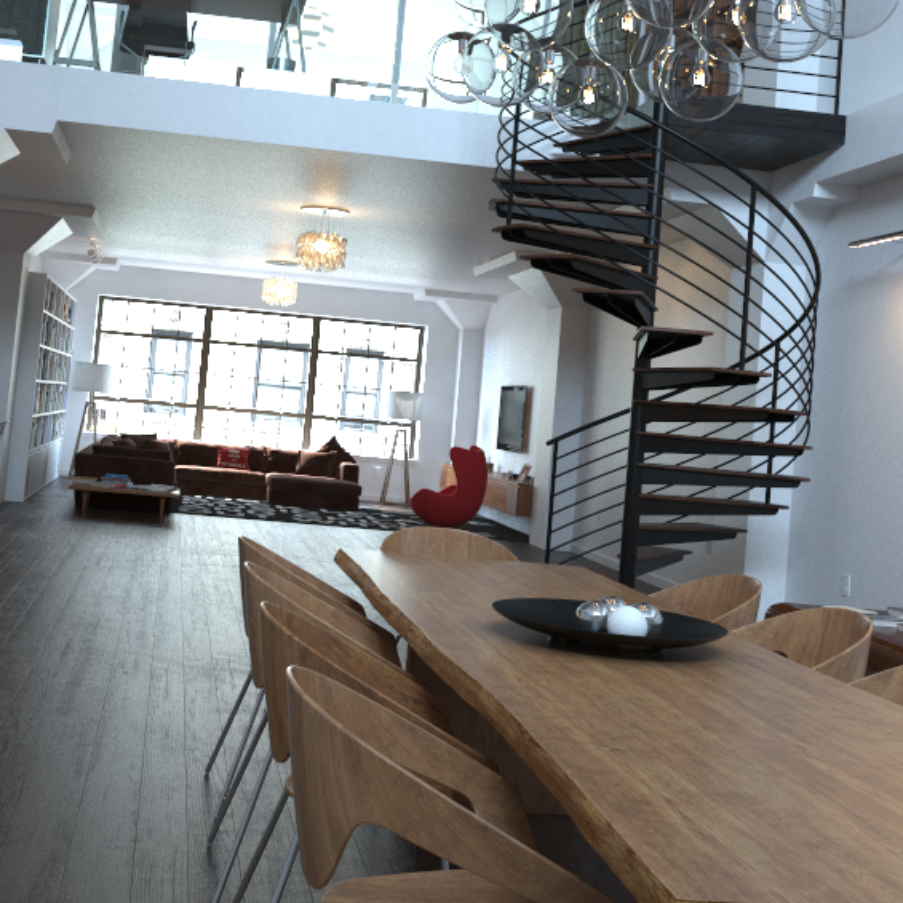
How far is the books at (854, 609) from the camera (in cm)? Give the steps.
Opposite edges: (818, 608), (879, 612)
Real size ≈ 31.7 cm
Size in the image = √((879 − 818)² + (612 − 608)²) = 61 px
Focal length ≈ 1420 px
Distance = focal length × real size / size in the image = 1420 × 31.7 / 61 = 737.9 cm
